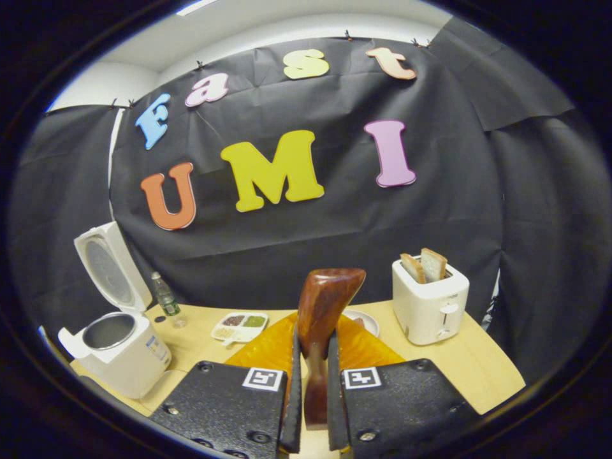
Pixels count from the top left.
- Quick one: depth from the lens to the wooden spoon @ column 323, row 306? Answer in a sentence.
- Its depth is about 9.2 cm.
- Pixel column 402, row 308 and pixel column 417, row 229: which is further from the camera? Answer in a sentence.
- Pixel column 417, row 229 sits farther back.
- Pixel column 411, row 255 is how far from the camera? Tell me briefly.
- Looks like 74.3 cm.
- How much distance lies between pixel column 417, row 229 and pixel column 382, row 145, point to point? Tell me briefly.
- Somewhere around 39.4 cm.
